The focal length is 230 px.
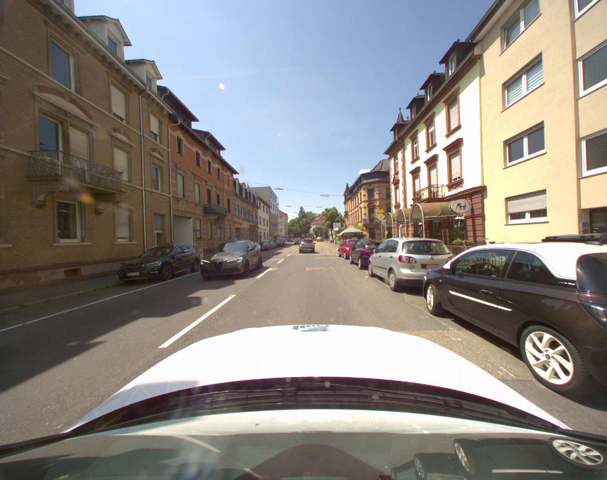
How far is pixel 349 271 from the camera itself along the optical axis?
10.5 metres

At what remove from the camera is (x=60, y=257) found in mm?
9285

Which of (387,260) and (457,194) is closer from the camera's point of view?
(387,260)

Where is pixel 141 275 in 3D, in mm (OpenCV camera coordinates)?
(-6883, 1530, 9417)

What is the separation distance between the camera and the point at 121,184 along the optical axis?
1102cm

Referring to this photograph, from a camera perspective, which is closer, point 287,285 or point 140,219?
point 287,285

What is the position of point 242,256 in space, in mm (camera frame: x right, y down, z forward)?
(-2908, 783, 10047)

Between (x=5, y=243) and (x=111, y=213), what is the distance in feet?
14.3

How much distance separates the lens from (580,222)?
8029 millimetres

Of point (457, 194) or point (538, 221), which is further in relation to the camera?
point (457, 194)

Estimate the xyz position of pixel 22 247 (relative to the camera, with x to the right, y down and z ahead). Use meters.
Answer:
(-10.13, 0.32, 8.05)

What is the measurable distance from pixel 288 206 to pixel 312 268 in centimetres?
4016

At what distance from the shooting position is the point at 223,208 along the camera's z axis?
24.0m

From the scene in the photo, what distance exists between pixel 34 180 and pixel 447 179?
21.0 metres

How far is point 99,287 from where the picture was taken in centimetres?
883

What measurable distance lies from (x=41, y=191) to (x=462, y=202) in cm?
1934

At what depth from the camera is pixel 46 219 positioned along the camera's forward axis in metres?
8.83

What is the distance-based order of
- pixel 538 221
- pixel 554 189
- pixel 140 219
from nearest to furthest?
pixel 554 189 → pixel 538 221 → pixel 140 219

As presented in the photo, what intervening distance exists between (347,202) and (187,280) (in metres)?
54.0

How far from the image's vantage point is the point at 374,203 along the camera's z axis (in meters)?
39.4

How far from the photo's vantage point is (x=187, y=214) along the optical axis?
18.9 meters

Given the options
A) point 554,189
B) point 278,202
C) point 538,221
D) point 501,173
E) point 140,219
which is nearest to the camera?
point 554,189

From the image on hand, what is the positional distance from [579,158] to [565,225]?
7.72 feet
